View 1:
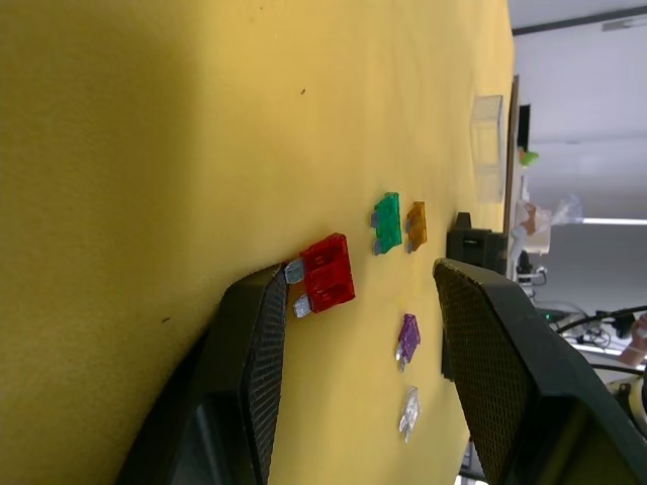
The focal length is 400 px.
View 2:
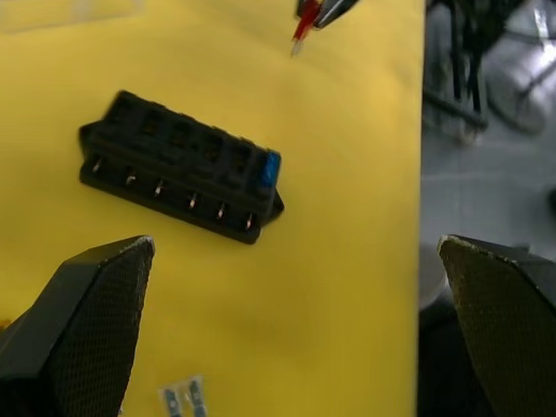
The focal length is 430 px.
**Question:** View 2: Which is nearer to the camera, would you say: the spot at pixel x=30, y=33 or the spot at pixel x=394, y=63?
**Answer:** the spot at pixel x=30, y=33

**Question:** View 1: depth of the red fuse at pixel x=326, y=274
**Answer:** 0.100 m

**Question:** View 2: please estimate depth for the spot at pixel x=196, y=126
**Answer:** 0.202 m

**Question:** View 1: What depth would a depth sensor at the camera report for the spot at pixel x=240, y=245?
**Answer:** 0.079 m

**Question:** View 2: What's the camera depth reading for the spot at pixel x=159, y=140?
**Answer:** 0.193 m

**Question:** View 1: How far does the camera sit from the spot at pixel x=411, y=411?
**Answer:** 0.186 m

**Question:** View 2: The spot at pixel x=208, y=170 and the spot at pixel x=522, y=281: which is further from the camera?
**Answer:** the spot at pixel x=208, y=170

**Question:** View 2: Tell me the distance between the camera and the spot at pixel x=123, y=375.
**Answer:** 0.077 m

